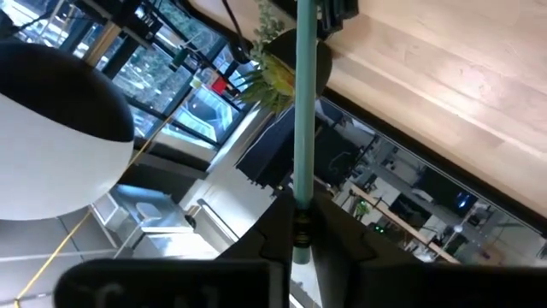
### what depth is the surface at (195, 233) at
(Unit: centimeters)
Roughly 446.2 cm from the viewpoint.

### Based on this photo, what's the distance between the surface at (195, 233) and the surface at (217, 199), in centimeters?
They're about 65.7 cm apart.

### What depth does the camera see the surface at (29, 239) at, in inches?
Estimated at 112.2 in.

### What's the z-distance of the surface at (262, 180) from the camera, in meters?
I'd say 4.582 m.

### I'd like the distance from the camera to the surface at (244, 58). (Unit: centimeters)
Close to 63.8 cm.

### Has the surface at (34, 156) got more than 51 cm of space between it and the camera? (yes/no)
No

